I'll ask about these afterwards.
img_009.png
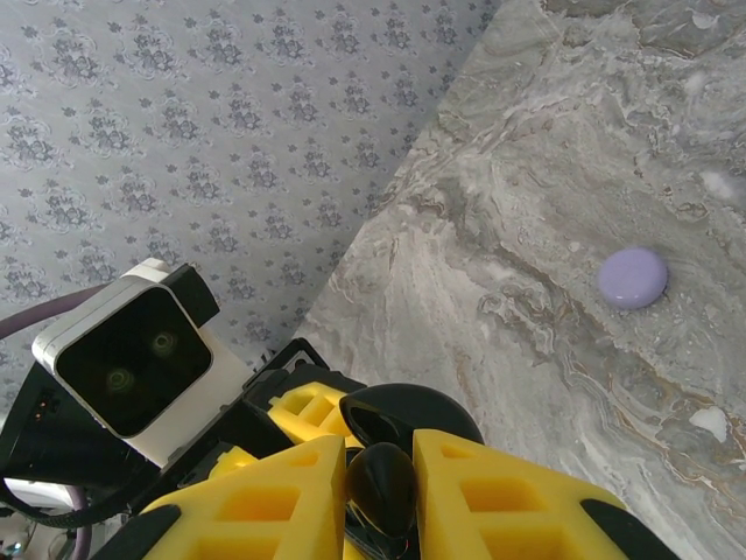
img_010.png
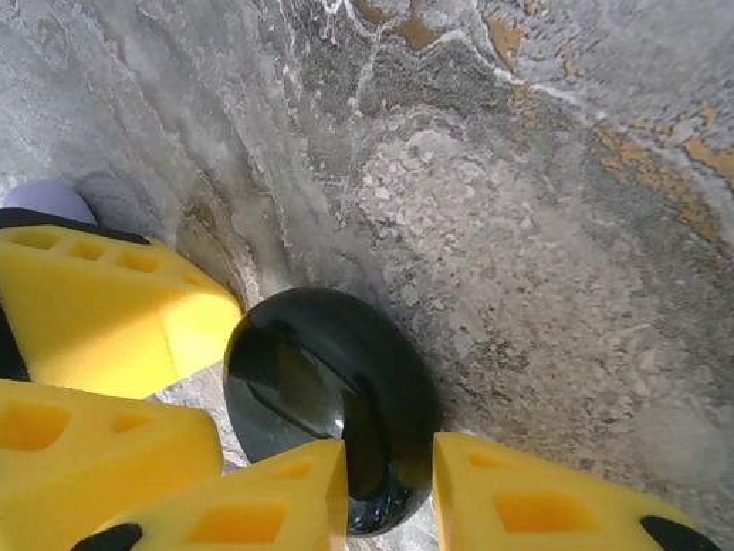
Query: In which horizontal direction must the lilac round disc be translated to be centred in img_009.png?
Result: left
